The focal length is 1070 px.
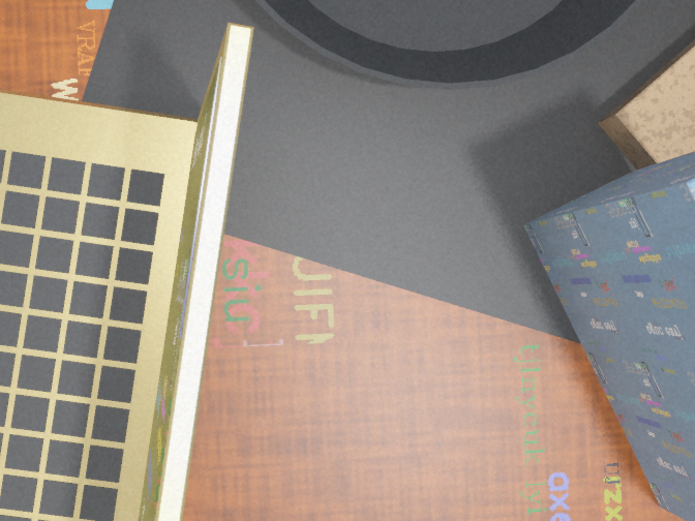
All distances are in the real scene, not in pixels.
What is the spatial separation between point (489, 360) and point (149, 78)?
219 mm

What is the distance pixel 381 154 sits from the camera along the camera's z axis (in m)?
0.535

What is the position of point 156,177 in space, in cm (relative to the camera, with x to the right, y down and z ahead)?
(-9.2, -4.0, 51.1)

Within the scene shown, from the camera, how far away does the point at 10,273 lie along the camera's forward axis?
504 millimetres

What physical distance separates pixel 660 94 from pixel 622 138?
0.091 feet

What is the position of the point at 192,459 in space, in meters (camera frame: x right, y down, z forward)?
(-0.076, 0.097, 0.522)

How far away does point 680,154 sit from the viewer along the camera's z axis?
0.519 meters

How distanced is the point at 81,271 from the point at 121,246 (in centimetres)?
2.2

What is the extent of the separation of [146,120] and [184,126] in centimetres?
1.9

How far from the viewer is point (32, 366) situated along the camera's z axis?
0.503m

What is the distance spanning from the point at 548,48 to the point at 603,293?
0.124 m

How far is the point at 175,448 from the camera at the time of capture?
0.318 meters

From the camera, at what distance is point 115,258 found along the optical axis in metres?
0.509

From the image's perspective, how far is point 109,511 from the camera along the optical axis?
1.655 ft

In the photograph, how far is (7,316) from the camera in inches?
19.81

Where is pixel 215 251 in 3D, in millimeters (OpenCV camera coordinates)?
(-40, -3, 321)

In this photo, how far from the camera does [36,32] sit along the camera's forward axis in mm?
522
